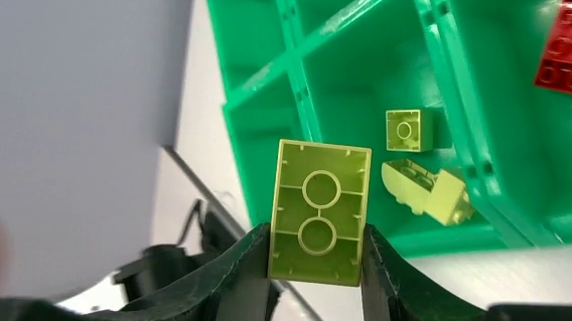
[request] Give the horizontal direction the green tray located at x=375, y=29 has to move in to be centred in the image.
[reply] left
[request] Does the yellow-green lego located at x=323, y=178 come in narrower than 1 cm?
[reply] no
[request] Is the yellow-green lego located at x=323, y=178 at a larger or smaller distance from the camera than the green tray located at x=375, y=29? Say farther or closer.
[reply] closer
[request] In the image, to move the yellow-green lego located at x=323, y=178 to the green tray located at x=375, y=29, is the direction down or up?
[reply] up
